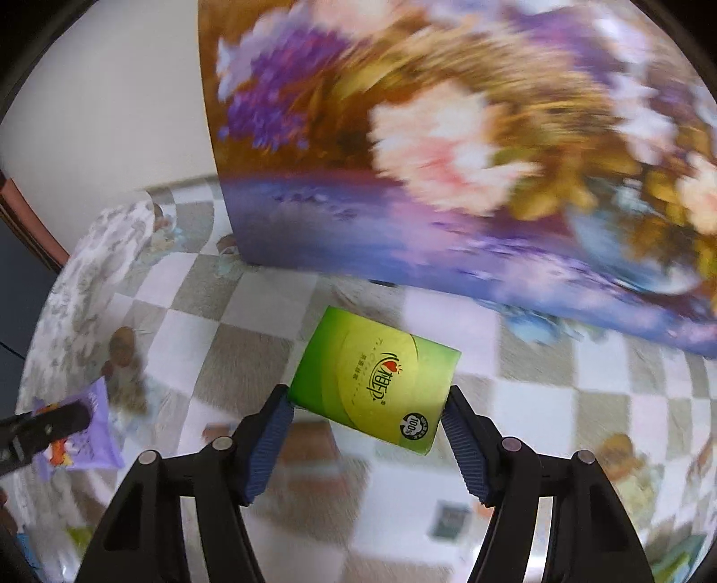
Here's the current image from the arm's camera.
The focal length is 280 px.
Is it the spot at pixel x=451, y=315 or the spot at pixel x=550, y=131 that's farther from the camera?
The spot at pixel x=451, y=315

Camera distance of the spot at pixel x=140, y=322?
20.3 cm

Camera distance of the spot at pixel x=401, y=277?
18.9 cm

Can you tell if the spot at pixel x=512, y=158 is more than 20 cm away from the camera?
No

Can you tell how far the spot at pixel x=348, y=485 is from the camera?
13.9 cm

